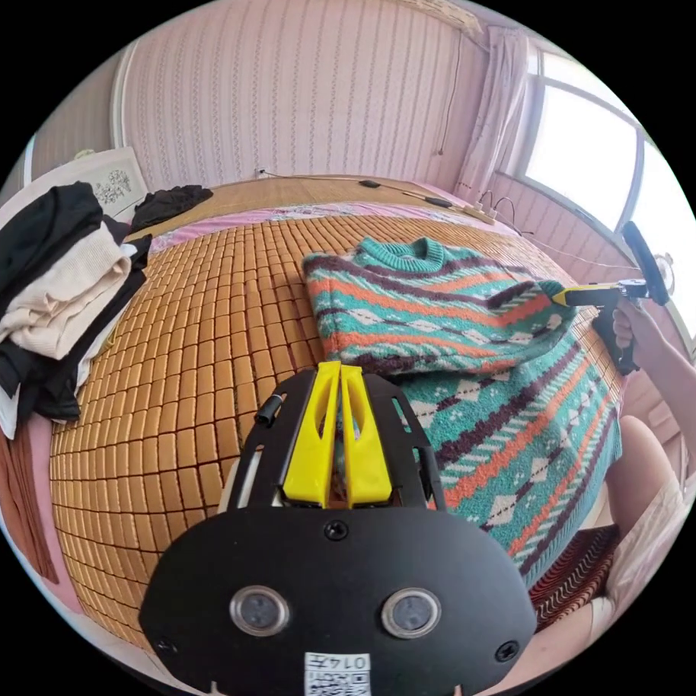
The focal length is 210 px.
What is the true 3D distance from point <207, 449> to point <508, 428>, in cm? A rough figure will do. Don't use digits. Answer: thirty-three centimetres
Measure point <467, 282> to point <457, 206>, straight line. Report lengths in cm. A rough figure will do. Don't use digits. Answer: one hundred seven centimetres
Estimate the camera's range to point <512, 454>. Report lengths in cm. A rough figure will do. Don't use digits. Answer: eighteen centimetres
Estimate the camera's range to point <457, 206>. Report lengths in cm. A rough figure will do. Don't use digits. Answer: one hundred seven centimetres
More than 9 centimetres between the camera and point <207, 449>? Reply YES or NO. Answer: YES
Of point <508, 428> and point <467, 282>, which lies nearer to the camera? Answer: point <508, 428>
